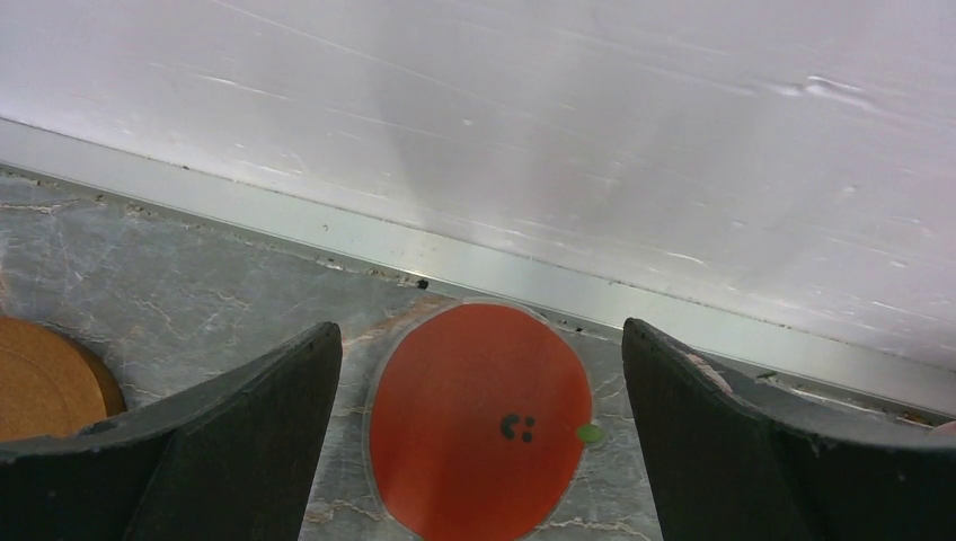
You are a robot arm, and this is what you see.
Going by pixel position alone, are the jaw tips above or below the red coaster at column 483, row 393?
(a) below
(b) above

(b)

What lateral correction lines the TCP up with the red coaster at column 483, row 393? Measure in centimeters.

0.1 cm to the right

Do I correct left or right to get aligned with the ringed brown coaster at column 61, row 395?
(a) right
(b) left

(b)

